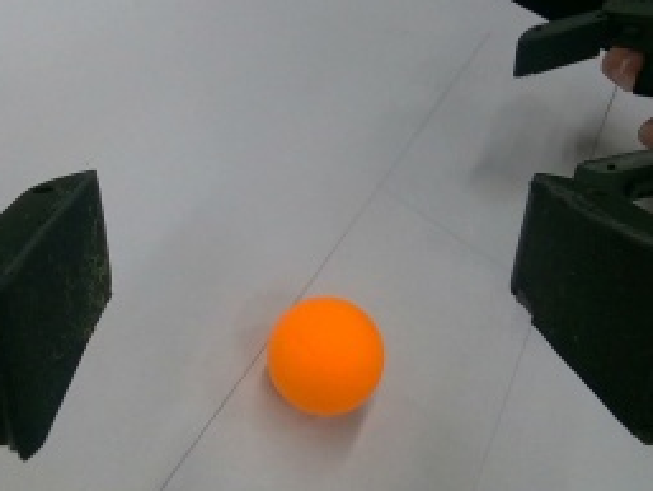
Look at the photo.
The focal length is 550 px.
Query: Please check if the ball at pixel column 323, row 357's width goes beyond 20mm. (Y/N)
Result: Y
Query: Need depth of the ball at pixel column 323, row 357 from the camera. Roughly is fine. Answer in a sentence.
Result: It's roughly 173mm from the lens.
